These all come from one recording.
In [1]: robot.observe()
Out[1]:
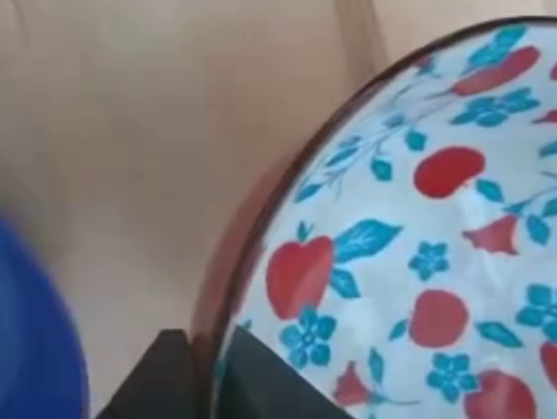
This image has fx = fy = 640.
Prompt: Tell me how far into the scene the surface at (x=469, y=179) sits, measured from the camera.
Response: 6 in

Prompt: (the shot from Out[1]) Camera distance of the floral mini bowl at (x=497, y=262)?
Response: 6 in

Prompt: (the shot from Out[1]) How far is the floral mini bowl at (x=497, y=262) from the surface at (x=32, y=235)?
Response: 5 in

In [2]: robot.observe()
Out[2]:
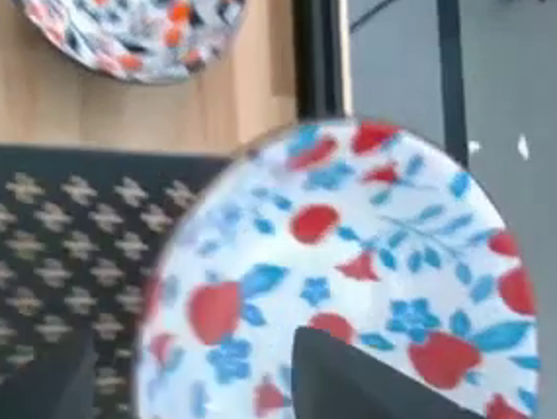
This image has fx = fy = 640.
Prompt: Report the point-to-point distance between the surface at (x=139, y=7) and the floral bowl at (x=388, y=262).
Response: 8 in

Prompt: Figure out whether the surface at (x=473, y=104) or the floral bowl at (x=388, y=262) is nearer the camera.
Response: the floral bowl at (x=388, y=262)

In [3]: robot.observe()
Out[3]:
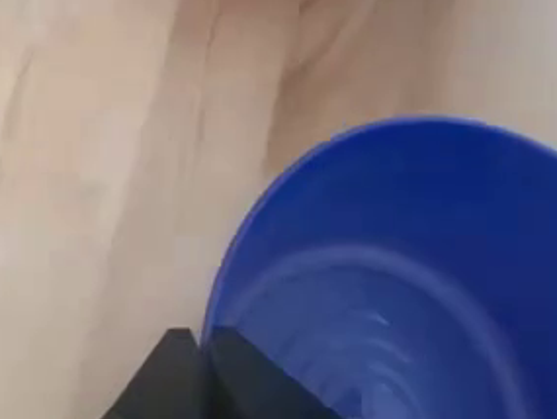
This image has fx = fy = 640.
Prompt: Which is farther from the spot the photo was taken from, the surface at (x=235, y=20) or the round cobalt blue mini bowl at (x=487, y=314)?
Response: the surface at (x=235, y=20)

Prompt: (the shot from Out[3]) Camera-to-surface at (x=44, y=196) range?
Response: 9 in

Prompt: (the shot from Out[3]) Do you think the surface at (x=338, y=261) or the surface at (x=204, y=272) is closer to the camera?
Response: the surface at (x=338, y=261)

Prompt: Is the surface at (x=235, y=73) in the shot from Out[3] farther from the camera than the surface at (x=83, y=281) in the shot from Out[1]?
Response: yes

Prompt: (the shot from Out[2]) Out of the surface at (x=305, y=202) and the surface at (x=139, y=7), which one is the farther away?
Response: the surface at (x=139, y=7)

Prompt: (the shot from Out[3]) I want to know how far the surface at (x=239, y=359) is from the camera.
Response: 4 in

